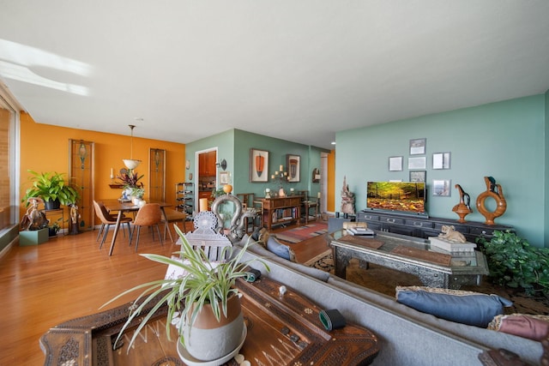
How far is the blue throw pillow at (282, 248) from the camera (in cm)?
160.5
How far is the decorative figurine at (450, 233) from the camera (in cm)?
216.8
